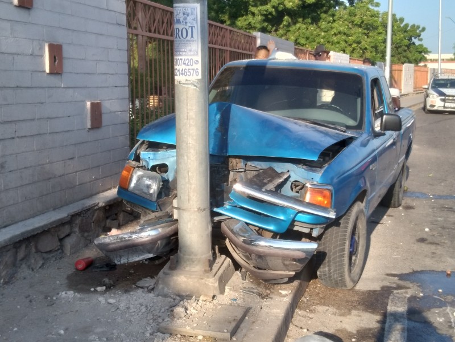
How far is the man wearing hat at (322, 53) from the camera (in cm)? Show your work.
Edge pixels: (313, 52), (329, 52)
Physical size ≈ 29.1 cm
Apparent size = 329 - 313 = 16 px
Focal length ≈ 560 px
Depth = focal length · physical size / apparent size = 560 · 29.1 / 16 = 1018.5 cm
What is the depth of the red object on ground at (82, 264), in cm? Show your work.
Edge pixels: (74, 265), (93, 261)
Physical size ≈ 17.1 cm
Apparent size = √((93 - 74)² + (265 - 261)²) = 19 px
Depth = focal length · physical size / apparent size = 560 · 17.1 / 19 = 504.0 cm
